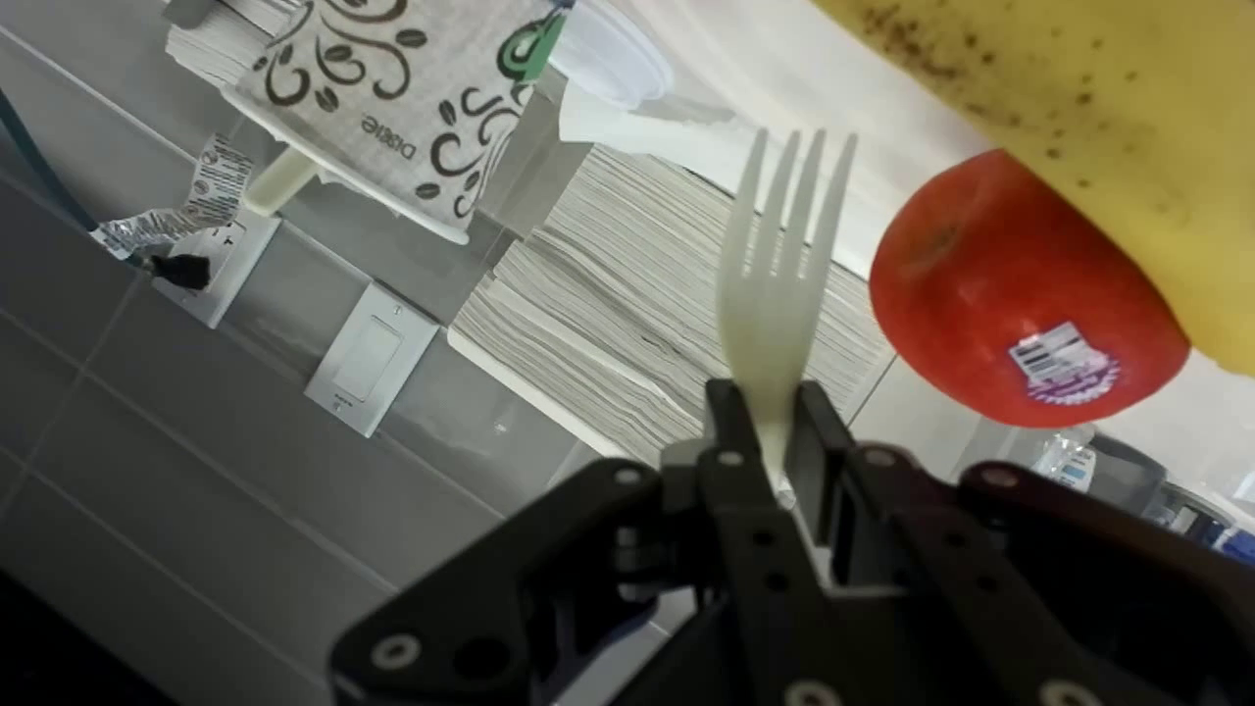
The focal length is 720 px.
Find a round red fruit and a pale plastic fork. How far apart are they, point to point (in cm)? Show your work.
Round red fruit: pixel (1020, 295), depth: about 16.7 cm
Pale plastic fork: pixel (775, 285), depth: about 16.7 cm
Offset in the image plane: about 5.7 cm
Depth offset = 16.7 - 16.7 = 0.0 cm
Straight-line distance = sqrt(offset in the image plane^2 + depth offset^2) = sqrt(5.7^2 + 0.0^2) = 5.7 cm
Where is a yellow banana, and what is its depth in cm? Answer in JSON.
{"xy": [1098, 118], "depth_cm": 11.8}
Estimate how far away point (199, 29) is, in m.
0.440
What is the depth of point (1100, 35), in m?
0.112
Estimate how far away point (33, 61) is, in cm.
65.4
